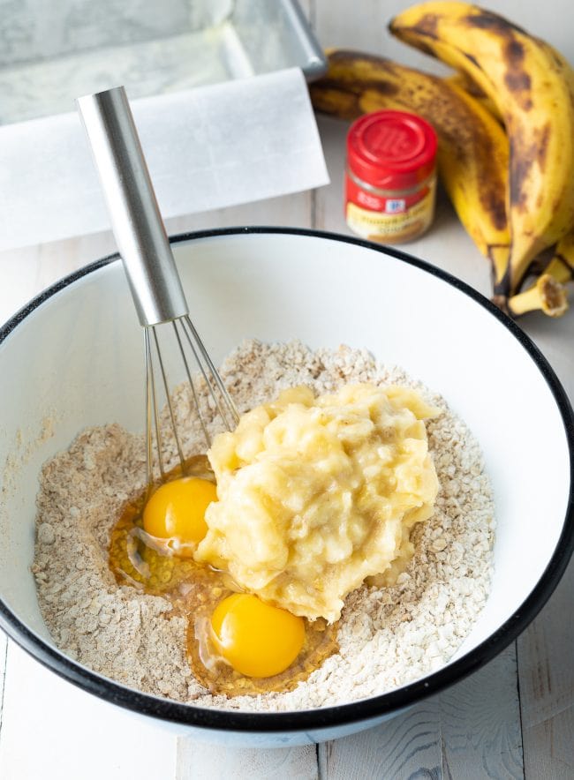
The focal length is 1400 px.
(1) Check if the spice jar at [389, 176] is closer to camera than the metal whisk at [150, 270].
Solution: no
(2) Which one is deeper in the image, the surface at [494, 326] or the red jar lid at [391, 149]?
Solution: the red jar lid at [391, 149]
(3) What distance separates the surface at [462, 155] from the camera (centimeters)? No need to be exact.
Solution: 76 centimeters
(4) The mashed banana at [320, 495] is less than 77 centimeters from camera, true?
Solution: yes
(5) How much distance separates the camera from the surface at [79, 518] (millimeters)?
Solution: 618 millimeters
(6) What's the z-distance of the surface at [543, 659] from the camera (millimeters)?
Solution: 618 millimeters
